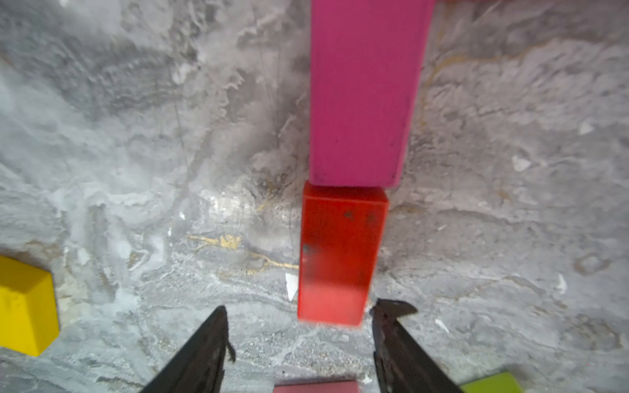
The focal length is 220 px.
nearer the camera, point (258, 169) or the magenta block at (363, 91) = magenta block at (363, 91)
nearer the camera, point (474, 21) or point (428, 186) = point (474, 21)
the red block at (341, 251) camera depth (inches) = 3.2
